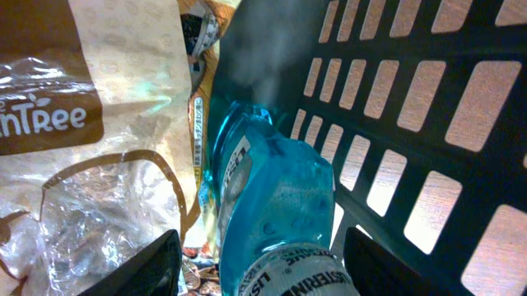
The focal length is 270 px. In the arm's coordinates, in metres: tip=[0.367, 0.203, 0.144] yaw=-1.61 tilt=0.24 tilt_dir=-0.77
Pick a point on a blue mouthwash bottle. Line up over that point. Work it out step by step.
Blue mouthwash bottle: pixel (272, 189)
Where the gripper would land: (261, 243)
Gap right in the image ≈ 0.002 m
Gap up in the image ≈ 0.022 m
Image right, in the arm's axes = (cos(yaw), sin(yaw)) = (cos(-1.61), sin(-1.61)) = (-0.039, -0.999)
Image up, in the arm's axes = (-sin(yaw), cos(yaw)) = (0.999, -0.039)
Move = gap right × image right + gap up × image up = 0.002 × (-0.039, -0.999) + 0.022 × (0.999, -0.039) = (0.022, -0.003) m
Goal = tip + move = (0.367, 0.203) + (0.022, -0.003) = (0.389, 0.200) m
Distance to move = √(0.022² + (-0.003)²) = 0.022 m
Lined up before the move (within 0.02 m)? 0.022 ≥ 0.02, so no
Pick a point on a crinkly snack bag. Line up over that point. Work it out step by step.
Crinkly snack bag: pixel (100, 156)
Where the gripper would land: (261, 243)
Gap right in the image ≈ -0.075 m
Gap up in the image ≈ 0.015 m
Image right, in the arm's axes = (cos(yaw), sin(yaw)) = (cos(-1.61), sin(-1.61)) = (-0.039, -0.999)
Image up, in the arm's axes = (-sin(yaw), cos(yaw)) = (0.999, -0.039)
Move = gap right × image right + gap up × image up = -0.075 × (-0.039, -0.999) + 0.015 × (0.999, -0.039) = (0.018, 0.074) m
Goal = tip + move = (0.367, 0.203) + (0.018, 0.074) = (0.385, 0.277) m
Distance to move = √(0.018² + 0.074²) = 0.076 m
Lined up before the move (within 0.02 m)? 0.076 ≥ 0.02, so no
